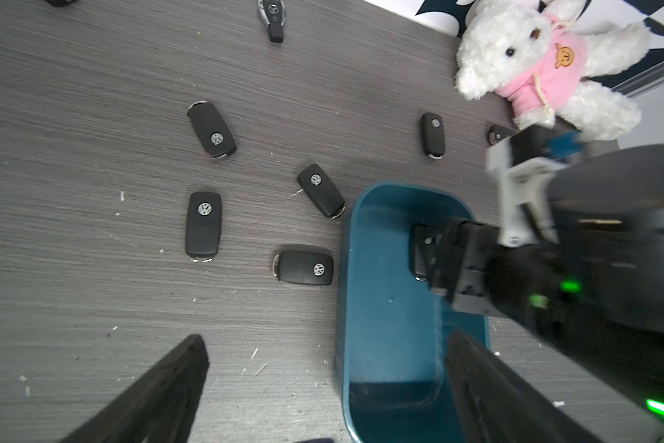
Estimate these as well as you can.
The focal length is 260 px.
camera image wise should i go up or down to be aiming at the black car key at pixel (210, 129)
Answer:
Up.
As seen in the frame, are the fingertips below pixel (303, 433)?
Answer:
No.
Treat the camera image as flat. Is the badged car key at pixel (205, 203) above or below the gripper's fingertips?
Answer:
Above.
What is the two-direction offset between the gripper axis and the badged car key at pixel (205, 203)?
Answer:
5.0 inches left, 1.4 inches down.
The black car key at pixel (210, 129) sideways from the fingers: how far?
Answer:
5.1 inches left.
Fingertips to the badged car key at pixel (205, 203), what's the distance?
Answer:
Approximately 9.0 inches.
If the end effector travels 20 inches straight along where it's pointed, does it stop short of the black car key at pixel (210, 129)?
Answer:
No.
